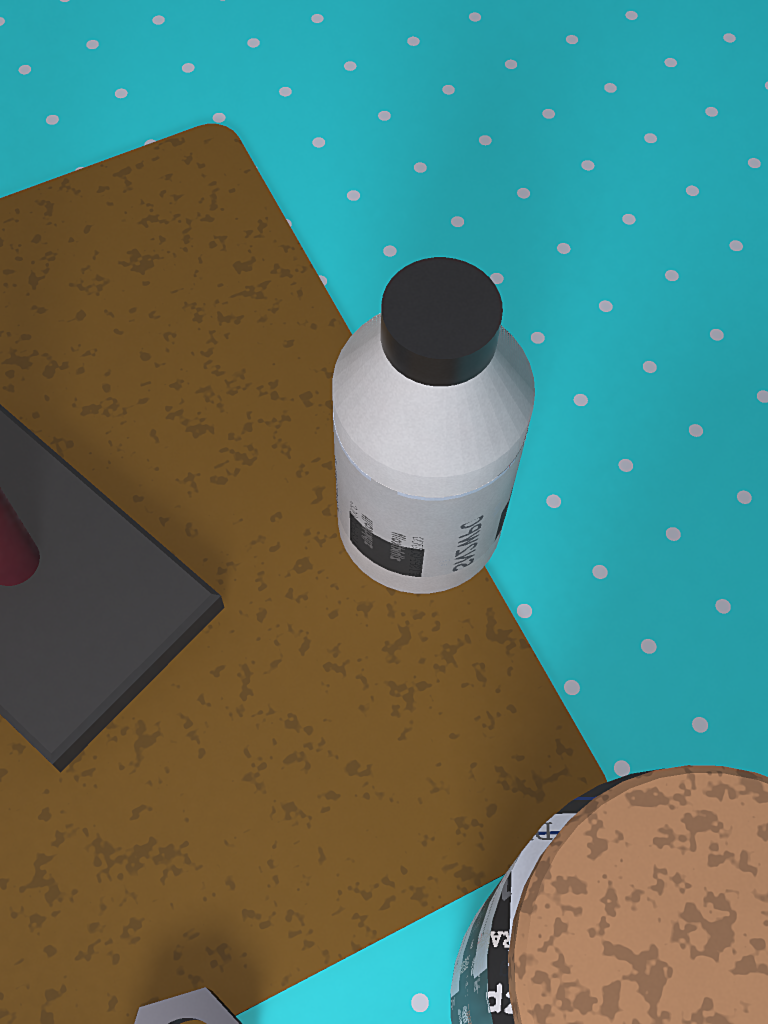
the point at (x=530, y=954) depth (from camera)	23 cm
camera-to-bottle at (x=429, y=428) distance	32 cm
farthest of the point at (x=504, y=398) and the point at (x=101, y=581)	the point at (x=101, y=581)
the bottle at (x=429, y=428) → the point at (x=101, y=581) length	13 cm
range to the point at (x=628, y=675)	40 cm
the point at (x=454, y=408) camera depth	31 cm
